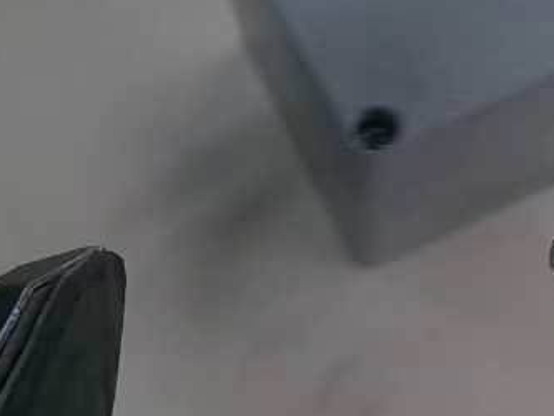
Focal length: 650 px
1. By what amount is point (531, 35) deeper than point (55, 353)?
Roughly 3.6 centimeters
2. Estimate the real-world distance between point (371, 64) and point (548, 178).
Roughly 6.1 centimeters
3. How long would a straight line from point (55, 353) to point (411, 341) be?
Roughly 8.6 centimeters
